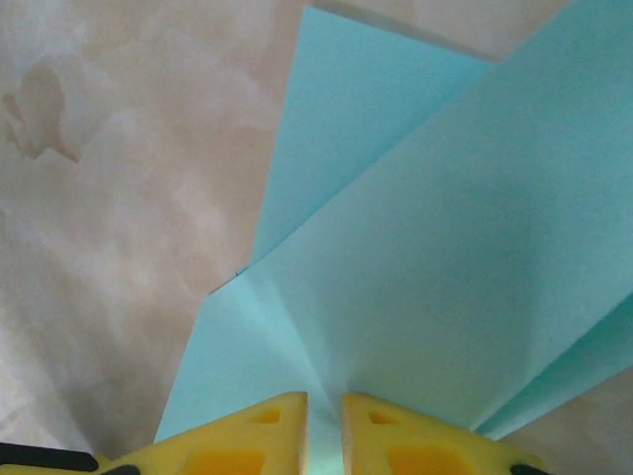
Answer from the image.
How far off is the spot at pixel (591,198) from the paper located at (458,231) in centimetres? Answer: That's roughly 1.8 cm.
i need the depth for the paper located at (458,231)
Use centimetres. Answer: The camera is 7.1 cm from the paper located at (458,231).
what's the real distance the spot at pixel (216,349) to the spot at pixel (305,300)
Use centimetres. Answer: Close to 3.3 cm.
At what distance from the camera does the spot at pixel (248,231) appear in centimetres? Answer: 10.1 cm or so.
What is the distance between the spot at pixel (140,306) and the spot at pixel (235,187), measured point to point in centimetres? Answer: Roughly 5.5 cm in a straight line.
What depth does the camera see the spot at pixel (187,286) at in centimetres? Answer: The depth is 11.8 cm.
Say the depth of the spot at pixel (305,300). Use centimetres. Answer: 9.3 cm, roughly.
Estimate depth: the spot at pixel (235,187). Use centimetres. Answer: 10.0 cm, roughly.
